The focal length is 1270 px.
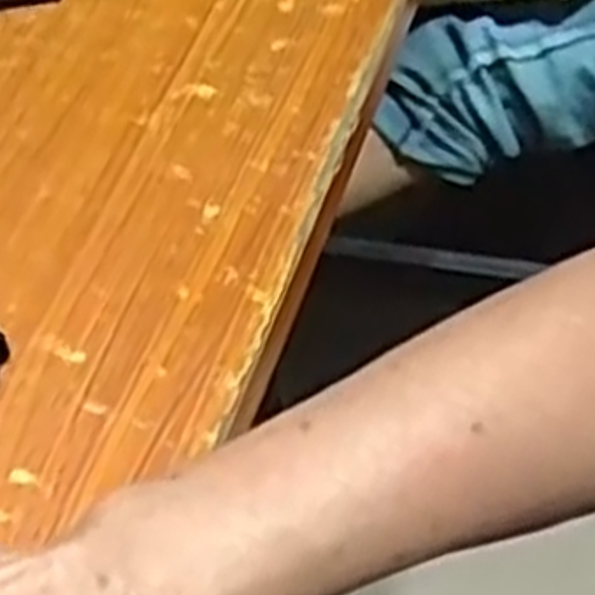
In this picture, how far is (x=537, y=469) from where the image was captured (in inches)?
13.74

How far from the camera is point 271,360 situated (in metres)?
0.485

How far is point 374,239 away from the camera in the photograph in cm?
88.5

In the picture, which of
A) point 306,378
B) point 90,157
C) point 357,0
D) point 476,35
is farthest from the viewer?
point 306,378

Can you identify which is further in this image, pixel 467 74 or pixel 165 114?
pixel 467 74

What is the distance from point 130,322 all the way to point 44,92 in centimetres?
14.8

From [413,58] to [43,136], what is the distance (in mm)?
365

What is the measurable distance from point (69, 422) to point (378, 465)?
16.4cm

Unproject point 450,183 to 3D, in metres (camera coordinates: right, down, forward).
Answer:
(0.106, -0.079, 0.889)

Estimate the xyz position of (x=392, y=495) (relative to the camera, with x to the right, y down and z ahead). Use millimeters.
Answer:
(25, 53, 338)

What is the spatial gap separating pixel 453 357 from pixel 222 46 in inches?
11.34

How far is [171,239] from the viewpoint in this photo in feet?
1.708

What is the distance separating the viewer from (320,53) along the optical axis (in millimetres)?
591

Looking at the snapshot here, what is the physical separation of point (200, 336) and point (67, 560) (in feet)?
0.556

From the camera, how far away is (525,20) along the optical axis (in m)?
0.831

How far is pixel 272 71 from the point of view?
1.929ft

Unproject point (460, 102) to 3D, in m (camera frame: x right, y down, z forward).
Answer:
(0.108, -0.130, 0.854)

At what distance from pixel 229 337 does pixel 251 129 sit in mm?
118

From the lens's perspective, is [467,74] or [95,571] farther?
[467,74]

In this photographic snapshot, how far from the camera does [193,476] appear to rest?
1.132ft

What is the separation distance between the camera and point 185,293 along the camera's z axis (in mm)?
502

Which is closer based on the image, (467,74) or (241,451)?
(241,451)

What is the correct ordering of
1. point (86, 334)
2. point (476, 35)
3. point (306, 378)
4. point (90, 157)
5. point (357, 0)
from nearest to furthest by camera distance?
point (86, 334)
point (90, 157)
point (357, 0)
point (476, 35)
point (306, 378)
